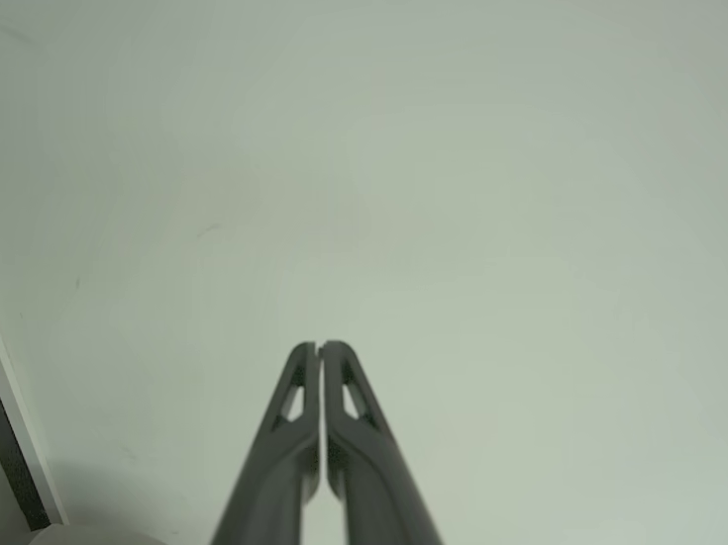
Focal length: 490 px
Estimate the distance that separates the surface at x=518, y=454 and the surface at x=120, y=96. -> 708 mm
How much distance separates the camera from the surface at x=1, y=110? -> 490 mm
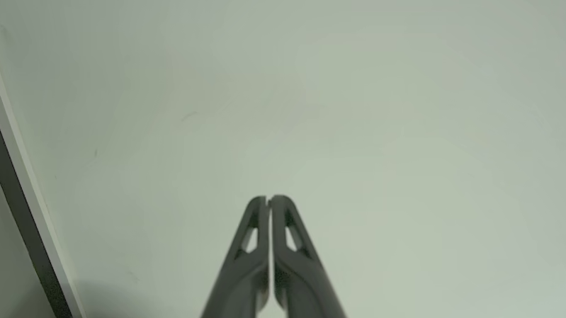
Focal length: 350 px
Estimate the distance that separates the surface at x=469, y=207 and the surface at x=257, y=173. -> 399 mm
How much distance separates the camera from the surface at x=139, y=116? -> 565 mm
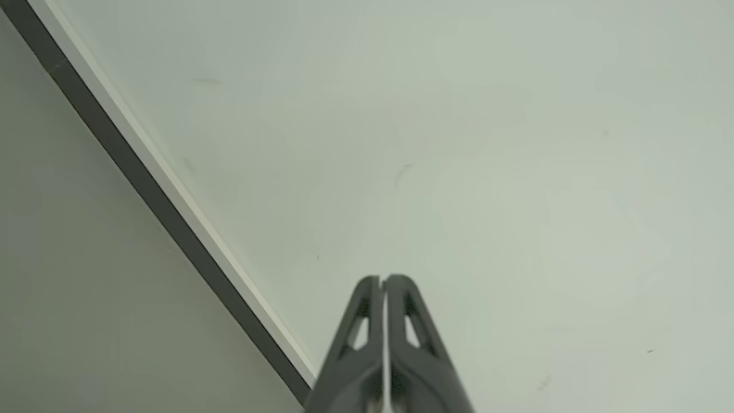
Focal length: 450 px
Estimate the distance that separates the surface at x=108, y=82 and the surface at x=24, y=268. -> 260 mm
How much distance separates the camera from the surface at x=38, y=63? -> 599 mm
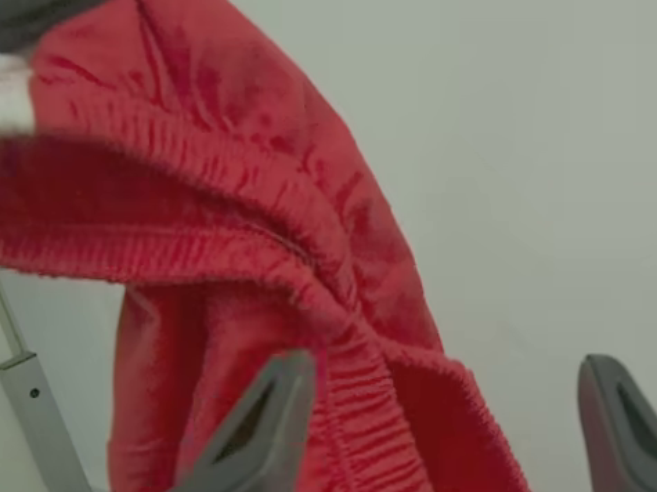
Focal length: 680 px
Estimate the distance that separates the surface at x=90, y=470 and the surface at x=372, y=491. -> 854 mm
How much distance separates the camera from the surface at x=90, y=470? -> 891 mm
